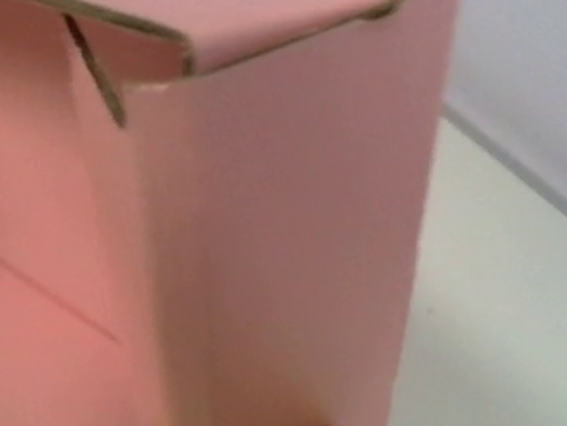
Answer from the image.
Depth estimate for the point at [224, 363], please. Measure in mm. Reply in plain English.
Answer: Along the camera's viewing axis, the point at [224, 363] is 73 millimetres out.
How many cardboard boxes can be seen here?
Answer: Just one
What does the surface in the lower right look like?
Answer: It's a plain, pale, off-white surface.
Report the depth value at the point at [447, 413]. Measure in mm. Reply in plain English.
Answer: The camera is separated from the point at [447, 413] by 348 millimetres.
Can you tell how far the spot @ [269, 234] is from the camera (mm)? Reply in plain English.
Answer: The spot @ [269, 234] is at a depth of 71 millimetres.
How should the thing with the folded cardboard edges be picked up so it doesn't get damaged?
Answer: Grip it gently by a wall without squeezing hard, since cardboard can crease or crush.
